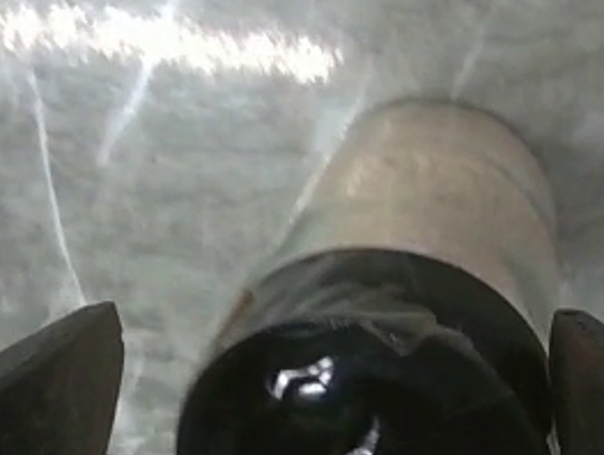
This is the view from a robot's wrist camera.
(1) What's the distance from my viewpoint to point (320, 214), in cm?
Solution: 17.2 cm
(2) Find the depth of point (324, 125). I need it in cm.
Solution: 23.7 cm
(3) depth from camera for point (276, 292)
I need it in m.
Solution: 0.143 m
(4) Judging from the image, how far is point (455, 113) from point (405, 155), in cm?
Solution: 3.5 cm
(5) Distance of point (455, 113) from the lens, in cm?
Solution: 21.9 cm
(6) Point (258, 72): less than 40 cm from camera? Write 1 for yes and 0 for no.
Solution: 1
